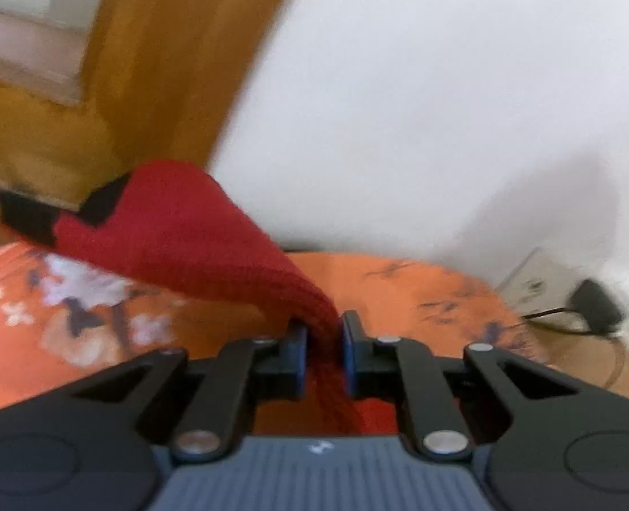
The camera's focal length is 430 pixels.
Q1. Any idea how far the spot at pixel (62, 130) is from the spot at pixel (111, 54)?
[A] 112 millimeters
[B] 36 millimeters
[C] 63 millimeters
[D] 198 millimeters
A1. C

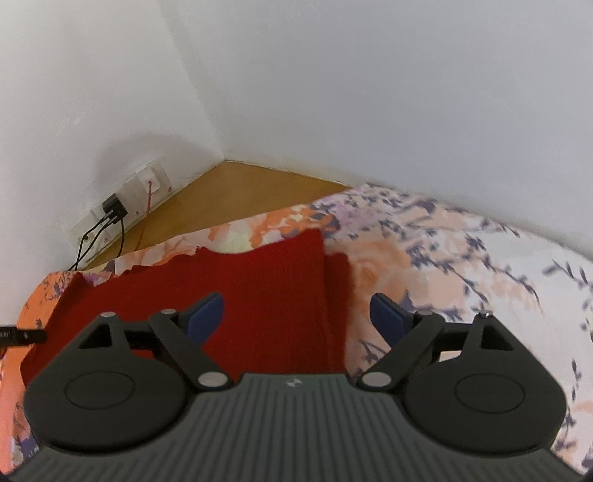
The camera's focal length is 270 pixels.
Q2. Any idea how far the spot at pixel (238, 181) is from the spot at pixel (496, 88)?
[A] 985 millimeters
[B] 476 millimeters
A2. B

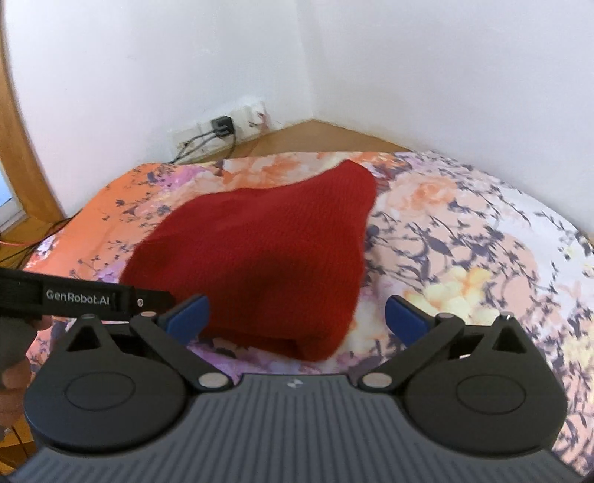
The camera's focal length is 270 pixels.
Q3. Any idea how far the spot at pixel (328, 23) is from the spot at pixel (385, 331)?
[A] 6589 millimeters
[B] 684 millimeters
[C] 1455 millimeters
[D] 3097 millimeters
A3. B

